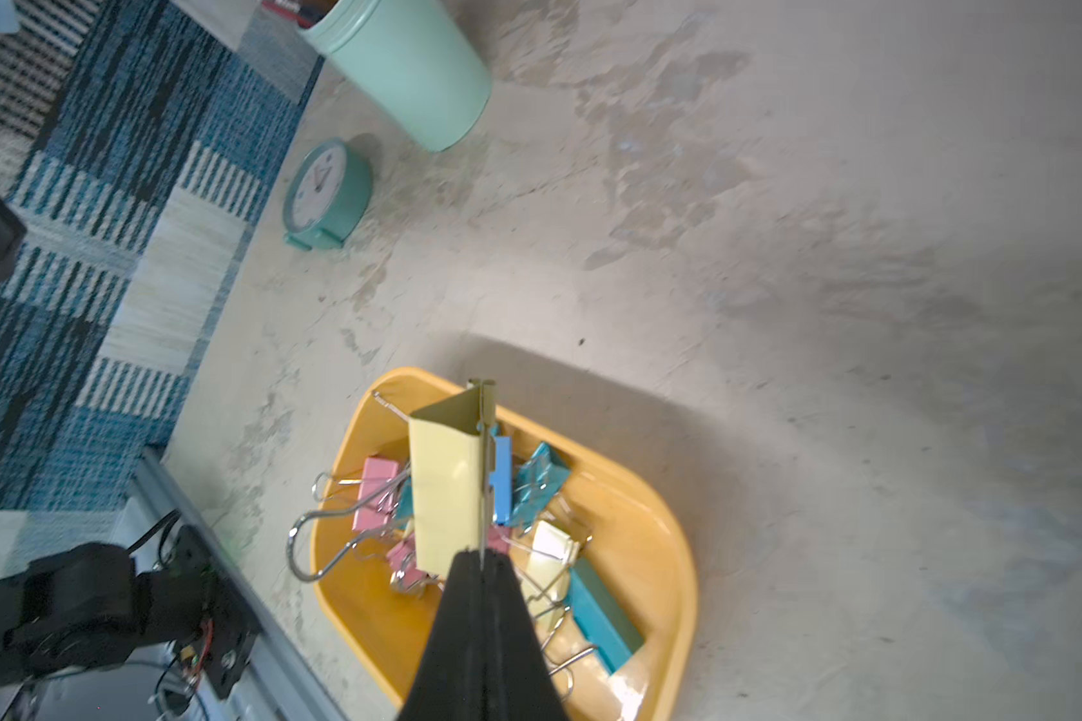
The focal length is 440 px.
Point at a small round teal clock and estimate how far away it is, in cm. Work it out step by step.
Location: (331, 185)
Opposite edges: (302, 249), (351, 150)
Span in pixels = sqrt((351 - 302)^2 + (249 - 150)^2) = 110 px
Actual span ≈ 12.5 cm
Depth = focal length * actual span / span in pixels = 440 * 12.5 / 110 = 50.0 cm
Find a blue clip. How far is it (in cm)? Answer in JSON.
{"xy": [508, 473], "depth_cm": 28.5}
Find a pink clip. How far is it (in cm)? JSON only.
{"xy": [370, 519], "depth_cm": 32.5}
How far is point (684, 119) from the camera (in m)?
0.32
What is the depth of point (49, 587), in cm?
35.8
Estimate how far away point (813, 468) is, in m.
0.22
